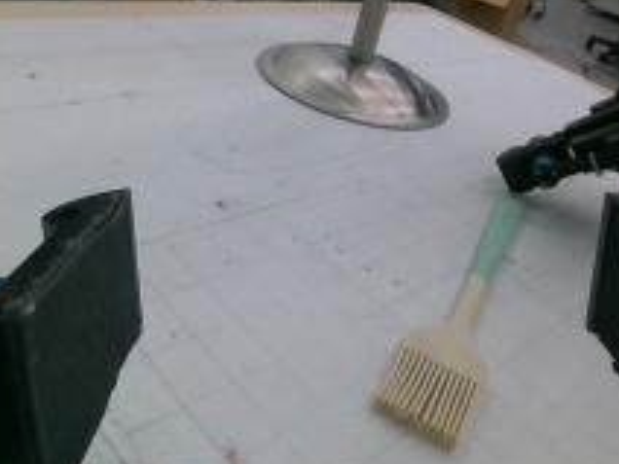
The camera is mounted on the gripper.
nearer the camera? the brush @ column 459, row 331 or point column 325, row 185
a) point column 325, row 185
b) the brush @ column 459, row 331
b
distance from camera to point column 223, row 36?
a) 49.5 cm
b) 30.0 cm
a
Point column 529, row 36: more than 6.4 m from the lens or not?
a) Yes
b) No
b
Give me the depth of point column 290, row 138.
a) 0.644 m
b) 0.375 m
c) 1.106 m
b
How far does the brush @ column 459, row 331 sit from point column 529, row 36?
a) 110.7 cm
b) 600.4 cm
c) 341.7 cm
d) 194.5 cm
c
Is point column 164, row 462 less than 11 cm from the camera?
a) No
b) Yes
a
